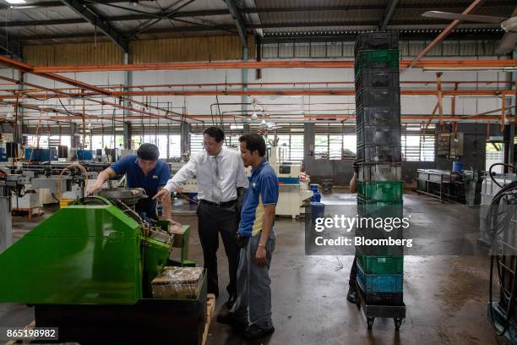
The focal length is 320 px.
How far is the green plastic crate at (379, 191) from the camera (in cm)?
245.3
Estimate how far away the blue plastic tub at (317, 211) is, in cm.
587.9
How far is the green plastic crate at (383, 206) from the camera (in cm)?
245.3
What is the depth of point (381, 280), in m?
2.469
